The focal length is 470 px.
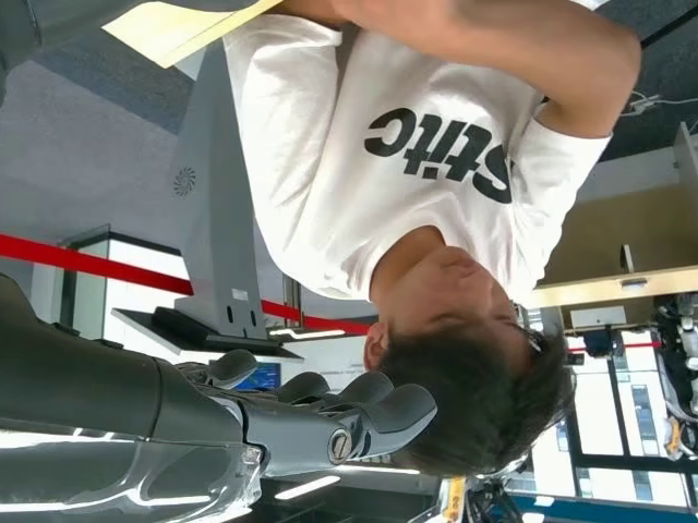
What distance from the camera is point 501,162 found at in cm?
68.2

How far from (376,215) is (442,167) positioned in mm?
112

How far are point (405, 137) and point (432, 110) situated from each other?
1.96 inches

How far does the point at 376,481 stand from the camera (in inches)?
306.21

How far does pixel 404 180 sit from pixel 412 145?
47 millimetres

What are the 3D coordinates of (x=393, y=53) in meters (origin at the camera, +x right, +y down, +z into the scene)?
(0.055, -0.267, 0.612)

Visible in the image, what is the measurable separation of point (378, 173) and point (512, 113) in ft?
0.691

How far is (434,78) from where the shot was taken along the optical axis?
24.36 inches

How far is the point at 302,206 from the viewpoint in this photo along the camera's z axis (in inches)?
24.77

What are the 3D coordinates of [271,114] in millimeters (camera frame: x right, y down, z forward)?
(-98, -182, 578)

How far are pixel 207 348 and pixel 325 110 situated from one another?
0.750 meters

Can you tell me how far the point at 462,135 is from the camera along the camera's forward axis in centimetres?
65.1

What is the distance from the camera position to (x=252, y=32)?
0.535m

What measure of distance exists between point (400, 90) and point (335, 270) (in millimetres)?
250

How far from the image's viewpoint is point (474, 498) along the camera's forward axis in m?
1.824

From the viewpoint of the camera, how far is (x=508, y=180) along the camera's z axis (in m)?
0.694

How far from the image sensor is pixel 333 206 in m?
0.628

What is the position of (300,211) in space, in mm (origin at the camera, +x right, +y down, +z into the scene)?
(-67, -67, 630)
